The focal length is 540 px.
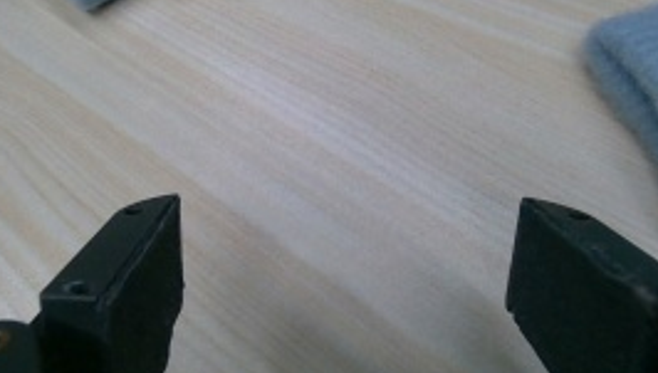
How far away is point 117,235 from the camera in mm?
78

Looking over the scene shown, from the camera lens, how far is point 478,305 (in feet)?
0.391

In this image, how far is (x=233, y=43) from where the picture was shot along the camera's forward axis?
0.162 m

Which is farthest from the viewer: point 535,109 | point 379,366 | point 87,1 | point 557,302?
point 87,1

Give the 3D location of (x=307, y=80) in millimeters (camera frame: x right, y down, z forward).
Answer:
(-6, -30, 152)

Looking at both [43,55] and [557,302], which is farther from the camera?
[43,55]

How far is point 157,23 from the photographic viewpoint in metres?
0.169

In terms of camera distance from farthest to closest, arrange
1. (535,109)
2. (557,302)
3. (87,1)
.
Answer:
(87,1) → (535,109) → (557,302)

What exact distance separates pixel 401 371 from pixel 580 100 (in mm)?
82

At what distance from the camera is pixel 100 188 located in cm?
14.3

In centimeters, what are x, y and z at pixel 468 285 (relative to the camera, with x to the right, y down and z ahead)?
(3.1, 2.2, 12.2)

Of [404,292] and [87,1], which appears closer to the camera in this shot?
[404,292]

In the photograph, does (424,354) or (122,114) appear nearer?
(424,354)

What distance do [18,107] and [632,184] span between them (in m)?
0.170

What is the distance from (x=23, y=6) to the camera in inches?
7.11

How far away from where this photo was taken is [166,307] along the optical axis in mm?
84

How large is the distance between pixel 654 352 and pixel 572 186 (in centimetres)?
7.0

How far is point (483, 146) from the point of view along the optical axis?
0.448 ft

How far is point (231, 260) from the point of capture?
0.426ft

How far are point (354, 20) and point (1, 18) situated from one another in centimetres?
12.3

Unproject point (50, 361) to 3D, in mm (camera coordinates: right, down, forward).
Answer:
(-33, 21, 62)

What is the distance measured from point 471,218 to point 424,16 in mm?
64

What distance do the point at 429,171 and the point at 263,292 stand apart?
50 millimetres
